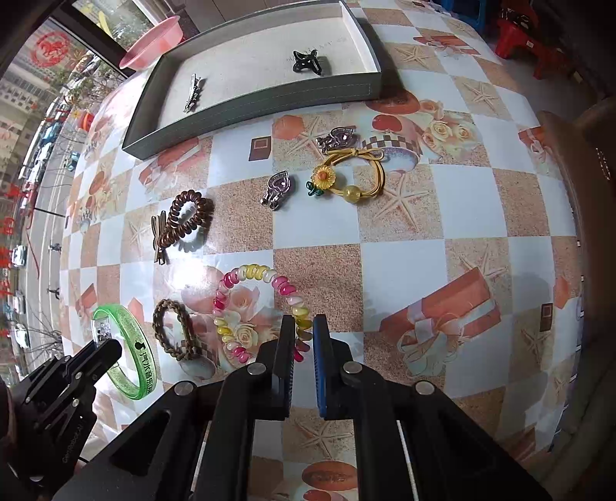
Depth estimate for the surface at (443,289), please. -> 15 cm
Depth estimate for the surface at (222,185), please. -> 20 cm
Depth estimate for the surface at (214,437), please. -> 4 cm
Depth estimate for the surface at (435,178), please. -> 16 cm
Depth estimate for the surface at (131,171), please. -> 24 cm
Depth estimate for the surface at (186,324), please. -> 19 cm
